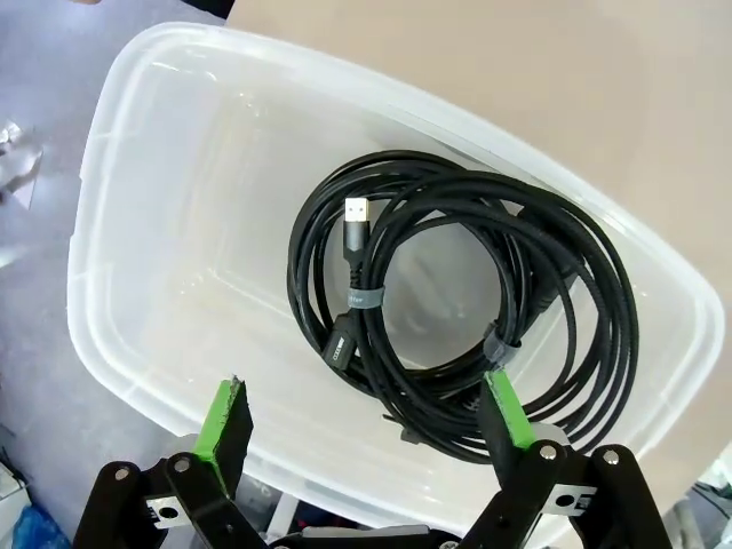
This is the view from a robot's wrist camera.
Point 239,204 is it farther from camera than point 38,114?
No

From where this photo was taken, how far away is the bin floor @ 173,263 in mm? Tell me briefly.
286mm, roughly.

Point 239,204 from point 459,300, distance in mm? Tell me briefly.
approx 167mm

